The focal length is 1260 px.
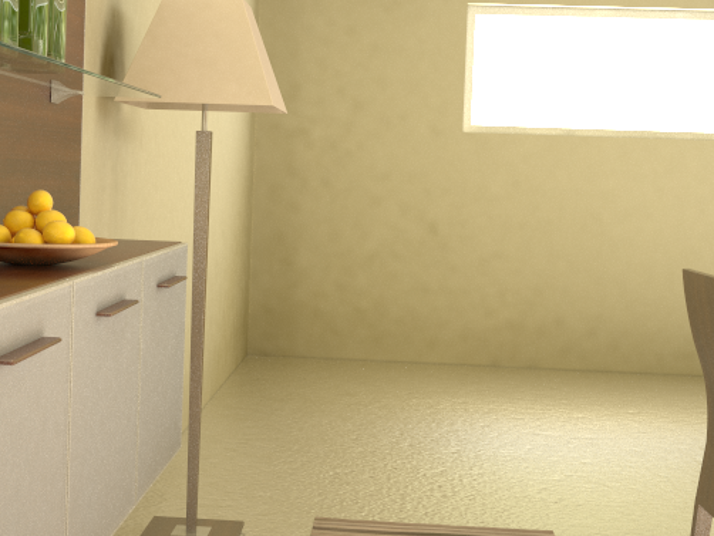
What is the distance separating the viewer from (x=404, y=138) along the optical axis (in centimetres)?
830

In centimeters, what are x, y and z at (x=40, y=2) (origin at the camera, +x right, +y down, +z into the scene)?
(-60, -51, 237)

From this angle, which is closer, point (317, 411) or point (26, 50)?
point (26, 50)

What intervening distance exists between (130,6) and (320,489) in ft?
6.55

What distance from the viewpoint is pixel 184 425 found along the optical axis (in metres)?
5.91

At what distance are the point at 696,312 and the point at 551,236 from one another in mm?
4980

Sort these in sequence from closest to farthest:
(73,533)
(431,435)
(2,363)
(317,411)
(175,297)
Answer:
(2,363) < (73,533) < (175,297) < (431,435) < (317,411)

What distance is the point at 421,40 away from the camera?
8.25 metres

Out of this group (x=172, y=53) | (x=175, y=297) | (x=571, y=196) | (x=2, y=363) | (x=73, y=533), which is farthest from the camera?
(x=571, y=196)

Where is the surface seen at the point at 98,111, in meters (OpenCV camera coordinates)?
(-0.81, -0.49, 3.93)

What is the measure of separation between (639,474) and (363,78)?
3.69m

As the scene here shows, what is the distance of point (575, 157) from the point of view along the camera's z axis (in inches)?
326

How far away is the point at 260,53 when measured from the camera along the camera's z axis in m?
3.99

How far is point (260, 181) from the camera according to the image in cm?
835

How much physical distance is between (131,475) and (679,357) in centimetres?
613

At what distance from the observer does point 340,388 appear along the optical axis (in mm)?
7287

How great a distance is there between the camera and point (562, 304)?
8351 millimetres

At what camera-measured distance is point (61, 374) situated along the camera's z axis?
215 centimetres

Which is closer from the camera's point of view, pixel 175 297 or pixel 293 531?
pixel 175 297

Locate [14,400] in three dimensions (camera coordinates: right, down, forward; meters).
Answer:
(-0.51, 0.20, 1.88)

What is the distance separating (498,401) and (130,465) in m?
4.53

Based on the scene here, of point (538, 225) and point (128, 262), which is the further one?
point (538, 225)

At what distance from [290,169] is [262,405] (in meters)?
2.17
